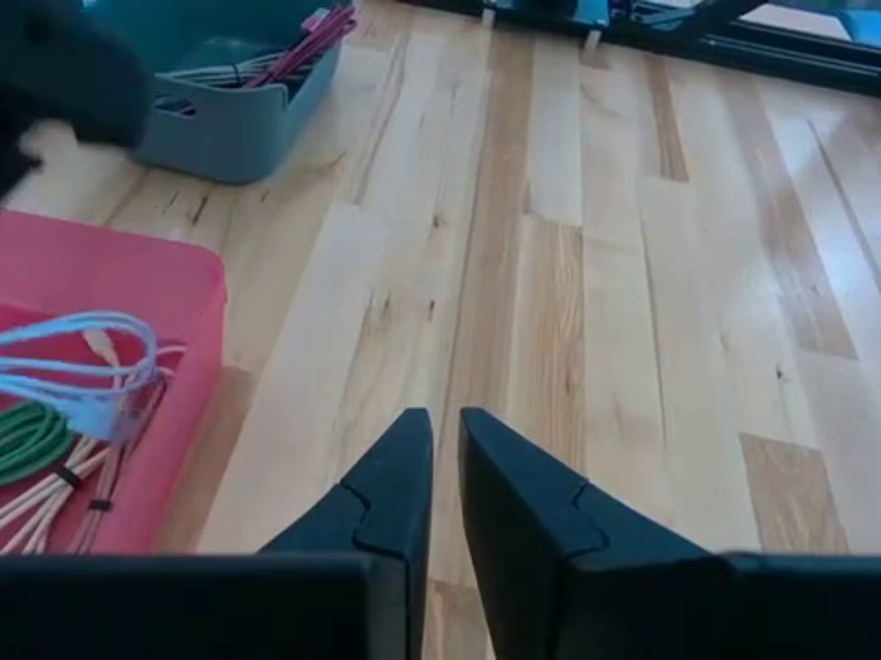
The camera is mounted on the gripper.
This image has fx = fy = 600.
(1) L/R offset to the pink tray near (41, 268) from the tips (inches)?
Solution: Looks like 7.5 inches left.
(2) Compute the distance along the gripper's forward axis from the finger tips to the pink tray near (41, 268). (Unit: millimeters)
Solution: 196 millimeters more.
